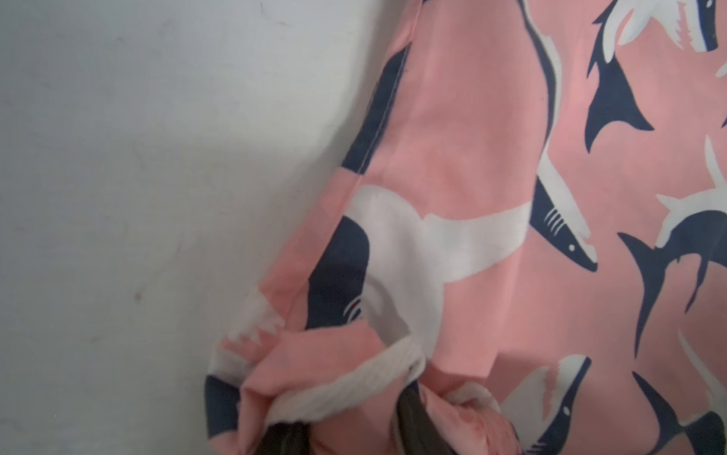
Q1. Is the camera closer to the surface at (x=154, y=227) than to the surface at (x=543, y=159)?
A1. yes

Q2. please estimate depth for the surface at (x=177, y=91)
(in m) Round it.
A2. 0.08m

Q3. Along the viewing direction, how far away is the surface at (x=169, y=44)? (in m) Round it.
A3. 0.08m

Q4. the depth at the surface at (x=96, y=55)? (in m) Round it.
A4. 0.07m

Q5. Roughly how far is the surface at (x=169, y=44) from the surface at (x=154, y=227) in the actual scene? (in m) Round it.
A5. 0.05m

Q6. Estimate, in the real 3D scene, the distance from the surface at (x=96, y=55) to the surface at (x=177, y=91). (in m) Round it.
A6. 0.02m

Q7. At what distance from the camera does the surface at (x=443, y=251) appear? (in m) Round it.
A7. 0.10m

Q8. Range to the surface at (x=404, y=202)? (in m) Round it.
A8. 0.09m

